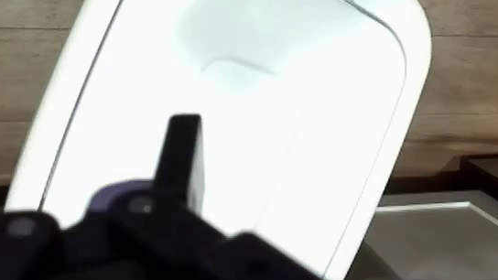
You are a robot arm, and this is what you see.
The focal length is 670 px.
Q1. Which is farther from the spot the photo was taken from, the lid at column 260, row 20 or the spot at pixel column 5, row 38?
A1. spot at pixel column 5, row 38

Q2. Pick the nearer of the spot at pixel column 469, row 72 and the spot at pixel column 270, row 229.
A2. spot at pixel column 270, row 229

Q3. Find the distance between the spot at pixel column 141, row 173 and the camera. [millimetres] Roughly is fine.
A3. 570

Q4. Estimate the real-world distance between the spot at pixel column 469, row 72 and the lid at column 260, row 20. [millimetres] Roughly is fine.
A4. 815

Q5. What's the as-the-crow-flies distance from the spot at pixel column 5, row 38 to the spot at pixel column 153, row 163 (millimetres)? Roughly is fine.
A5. 619

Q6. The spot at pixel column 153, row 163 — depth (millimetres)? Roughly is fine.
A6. 570

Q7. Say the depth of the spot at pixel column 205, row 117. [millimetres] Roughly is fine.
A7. 568

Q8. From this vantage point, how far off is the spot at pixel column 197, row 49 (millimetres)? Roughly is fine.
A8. 549

